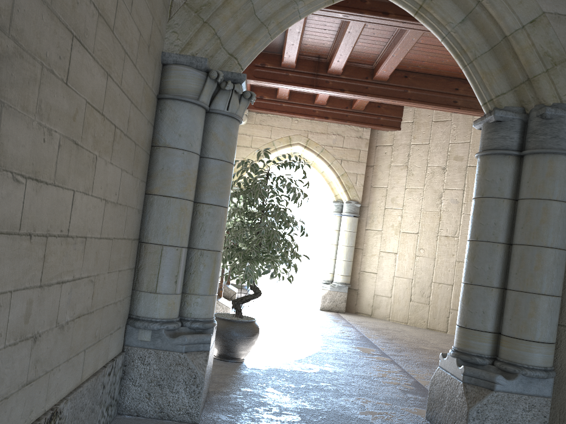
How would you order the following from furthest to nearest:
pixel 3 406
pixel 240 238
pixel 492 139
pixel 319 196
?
pixel 319 196, pixel 240 238, pixel 492 139, pixel 3 406

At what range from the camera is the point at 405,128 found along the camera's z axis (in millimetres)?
8431

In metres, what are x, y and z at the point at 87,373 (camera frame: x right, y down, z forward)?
(-0.73, 0.60, 1.97)

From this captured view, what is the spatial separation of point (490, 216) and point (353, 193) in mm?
5702

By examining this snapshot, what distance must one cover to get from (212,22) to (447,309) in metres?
6.03

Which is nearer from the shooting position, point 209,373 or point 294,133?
point 209,373

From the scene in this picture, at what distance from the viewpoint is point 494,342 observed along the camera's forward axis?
109 inches

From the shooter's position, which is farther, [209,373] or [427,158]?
[427,158]

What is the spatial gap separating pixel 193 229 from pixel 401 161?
20.2ft

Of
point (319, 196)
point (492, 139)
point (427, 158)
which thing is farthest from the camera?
point (319, 196)

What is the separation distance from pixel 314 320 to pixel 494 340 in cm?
439

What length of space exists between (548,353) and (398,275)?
5531mm

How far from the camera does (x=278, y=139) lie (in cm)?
851

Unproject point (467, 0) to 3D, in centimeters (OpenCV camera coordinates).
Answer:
(93, -107, 280)

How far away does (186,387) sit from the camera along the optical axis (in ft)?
8.24

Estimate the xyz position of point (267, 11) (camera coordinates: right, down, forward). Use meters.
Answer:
(-0.08, -1.02, 2.83)

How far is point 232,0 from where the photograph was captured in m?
2.66

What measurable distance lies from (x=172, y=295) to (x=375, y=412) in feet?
4.68

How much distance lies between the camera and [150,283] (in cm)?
253

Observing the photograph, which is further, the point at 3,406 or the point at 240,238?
the point at 240,238

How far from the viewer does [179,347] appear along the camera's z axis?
99.2 inches

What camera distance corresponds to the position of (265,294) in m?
9.83

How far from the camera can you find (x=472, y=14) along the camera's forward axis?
112 inches
